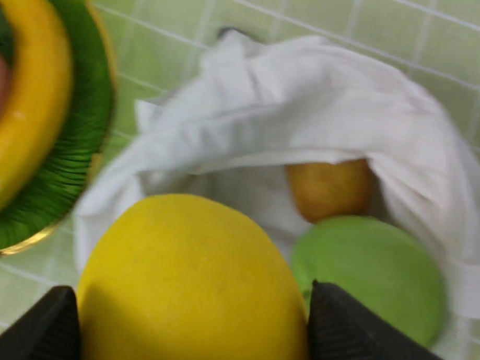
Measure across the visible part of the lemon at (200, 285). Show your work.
True size: about 5.5 cm
Endpoints: (78, 285), (297, 285)
Size in the image = 297 - 78 = 219 px
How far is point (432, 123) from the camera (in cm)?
23.1
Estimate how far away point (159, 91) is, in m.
0.329
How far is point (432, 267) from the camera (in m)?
0.241
